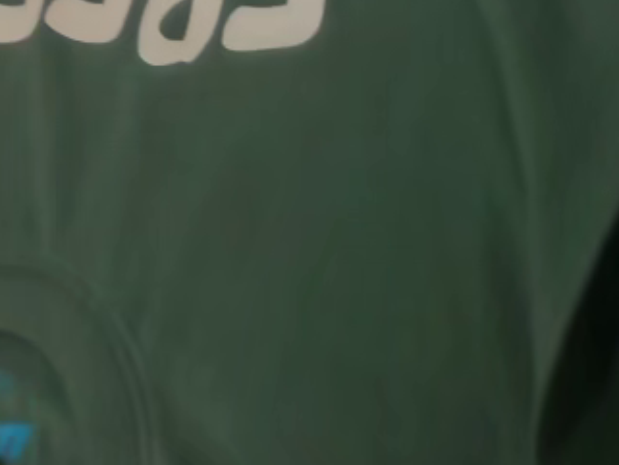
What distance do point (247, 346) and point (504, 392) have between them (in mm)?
77

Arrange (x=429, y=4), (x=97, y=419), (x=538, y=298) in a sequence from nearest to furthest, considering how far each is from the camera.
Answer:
(x=538, y=298) → (x=429, y=4) → (x=97, y=419)

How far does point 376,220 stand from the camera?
0.287 m

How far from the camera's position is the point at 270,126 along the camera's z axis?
0.316m

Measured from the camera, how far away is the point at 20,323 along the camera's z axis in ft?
1.215

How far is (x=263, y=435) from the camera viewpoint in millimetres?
299

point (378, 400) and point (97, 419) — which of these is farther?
point (97, 419)

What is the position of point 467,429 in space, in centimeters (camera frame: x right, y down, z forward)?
(3.6, 4.5, 26.3)

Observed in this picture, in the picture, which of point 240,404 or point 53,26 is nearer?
point 240,404

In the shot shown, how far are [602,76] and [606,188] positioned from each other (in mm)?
25

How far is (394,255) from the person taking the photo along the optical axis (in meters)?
0.282

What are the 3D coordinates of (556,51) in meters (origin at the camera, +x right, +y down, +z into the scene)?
(0.055, -0.041, 0.262)

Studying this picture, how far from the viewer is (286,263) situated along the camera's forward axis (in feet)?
0.994

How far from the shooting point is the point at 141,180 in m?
0.344

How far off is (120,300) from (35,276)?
0.131 ft

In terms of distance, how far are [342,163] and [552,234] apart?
66 millimetres

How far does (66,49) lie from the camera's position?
380 millimetres

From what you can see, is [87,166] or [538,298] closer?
[538,298]

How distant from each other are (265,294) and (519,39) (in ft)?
0.304

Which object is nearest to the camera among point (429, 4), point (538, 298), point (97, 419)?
point (538, 298)

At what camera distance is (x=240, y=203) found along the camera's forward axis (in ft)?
1.039

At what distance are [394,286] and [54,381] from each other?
0.432 feet

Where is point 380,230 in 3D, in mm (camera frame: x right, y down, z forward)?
(17, 0, 285)
